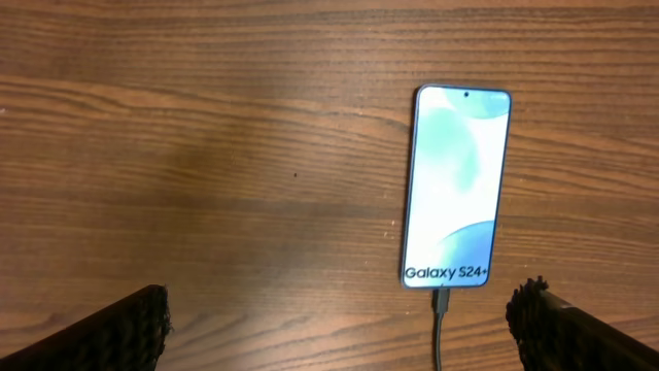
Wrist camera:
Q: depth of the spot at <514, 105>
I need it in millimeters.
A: 261mm
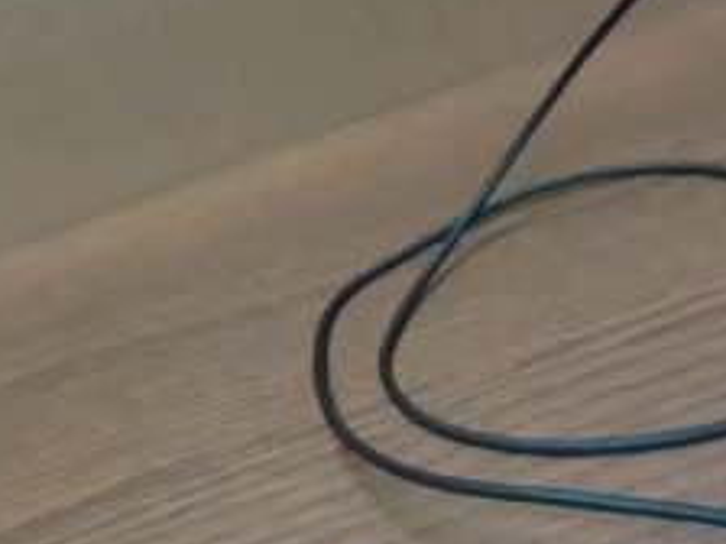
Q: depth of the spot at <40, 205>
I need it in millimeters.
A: 623mm
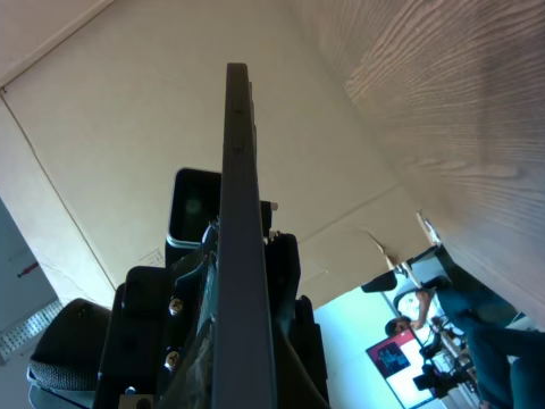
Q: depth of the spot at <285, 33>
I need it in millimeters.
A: 723mm
